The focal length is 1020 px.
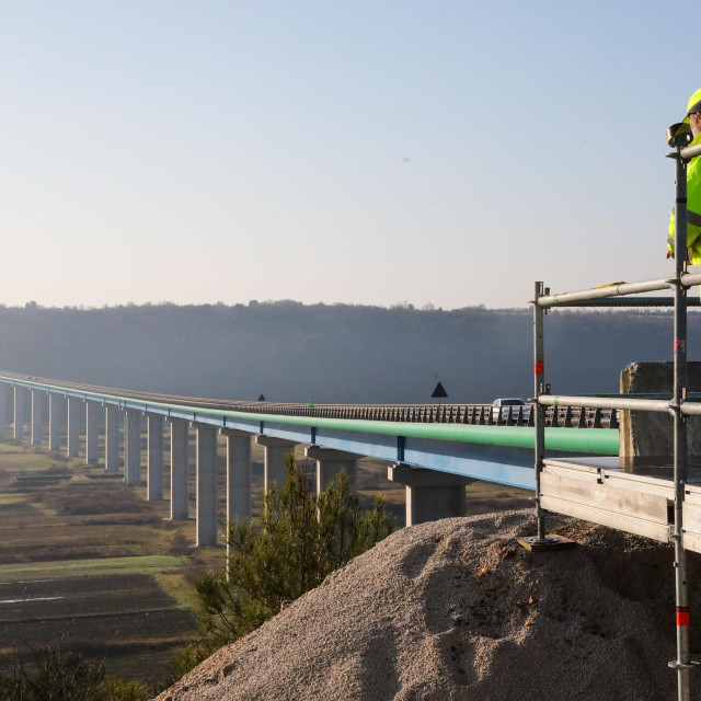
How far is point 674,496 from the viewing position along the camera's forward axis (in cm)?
810

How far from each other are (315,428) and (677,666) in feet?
147

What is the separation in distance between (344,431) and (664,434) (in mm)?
36464

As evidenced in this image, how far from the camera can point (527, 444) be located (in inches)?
949

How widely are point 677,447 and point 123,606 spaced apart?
47.6 m

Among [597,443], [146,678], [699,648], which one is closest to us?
[699,648]

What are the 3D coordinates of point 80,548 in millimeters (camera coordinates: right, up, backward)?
(-18623, -13637, -70125)

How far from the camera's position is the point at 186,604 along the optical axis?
5259 centimetres

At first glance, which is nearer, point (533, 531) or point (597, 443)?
point (533, 531)

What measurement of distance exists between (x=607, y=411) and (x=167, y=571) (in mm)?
42769

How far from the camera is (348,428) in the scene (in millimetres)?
44125

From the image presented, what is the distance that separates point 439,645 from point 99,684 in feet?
58.3

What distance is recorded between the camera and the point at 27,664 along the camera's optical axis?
36812mm

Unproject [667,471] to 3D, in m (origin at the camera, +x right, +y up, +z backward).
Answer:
(2.85, -1.09, -9.13)

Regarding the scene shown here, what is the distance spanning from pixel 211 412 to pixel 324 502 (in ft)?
179

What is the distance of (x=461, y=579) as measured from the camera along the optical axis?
10.3 metres

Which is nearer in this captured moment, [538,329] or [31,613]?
[538,329]

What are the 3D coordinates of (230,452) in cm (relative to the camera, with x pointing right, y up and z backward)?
(-915, -781, -7756)

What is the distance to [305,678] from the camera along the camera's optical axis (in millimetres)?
9578

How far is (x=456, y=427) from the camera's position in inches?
1163

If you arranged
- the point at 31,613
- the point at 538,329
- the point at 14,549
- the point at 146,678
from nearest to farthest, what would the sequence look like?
the point at 538,329 → the point at 146,678 → the point at 31,613 → the point at 14,549

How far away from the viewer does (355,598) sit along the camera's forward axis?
1081 centimetres

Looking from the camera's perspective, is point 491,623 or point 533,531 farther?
point 533,531
